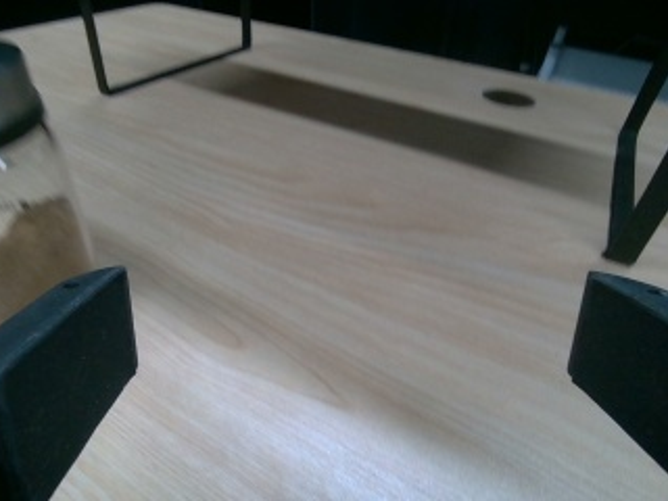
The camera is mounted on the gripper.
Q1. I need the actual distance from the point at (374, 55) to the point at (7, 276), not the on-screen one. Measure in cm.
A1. 58 centimeters.

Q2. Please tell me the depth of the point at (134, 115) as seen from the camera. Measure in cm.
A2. 45 centimeters.

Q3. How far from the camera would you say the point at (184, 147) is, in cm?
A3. 40 centimeters.

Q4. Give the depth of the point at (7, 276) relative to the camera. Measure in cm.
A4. 19 centimeters.

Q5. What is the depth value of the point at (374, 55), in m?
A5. 0.65 meters.

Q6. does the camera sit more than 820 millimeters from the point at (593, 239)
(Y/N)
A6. N.

